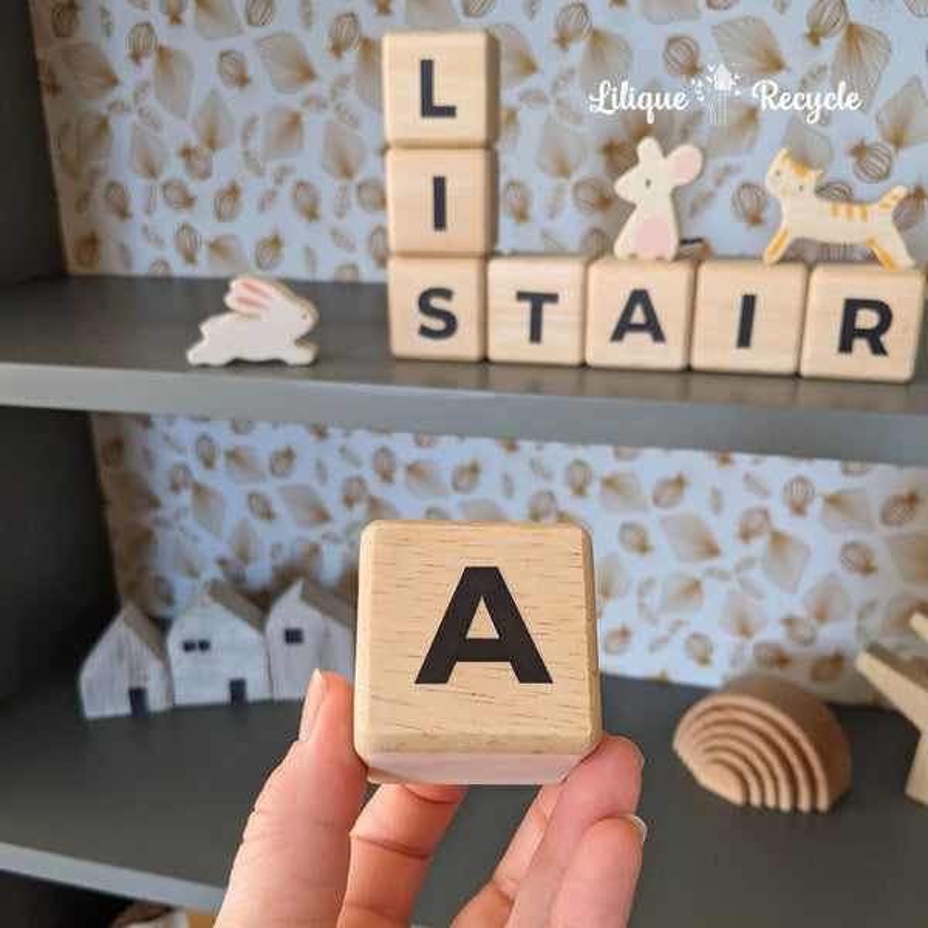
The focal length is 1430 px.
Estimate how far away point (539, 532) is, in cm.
27.3
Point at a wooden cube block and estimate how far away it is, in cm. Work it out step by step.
Position in the image: (475, 651)
Edge pixels: (472, 781), (478, 525)
Size in pixels = sqrt((478 - 472)^2 + (781 - 525)^2) = 256 px
True size: about 4.8 cm
Depth = focal length * true size / size in pixels = 1430 * 4.8 / 256 = 26.8 cm
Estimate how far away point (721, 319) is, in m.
0.33
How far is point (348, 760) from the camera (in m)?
0.26
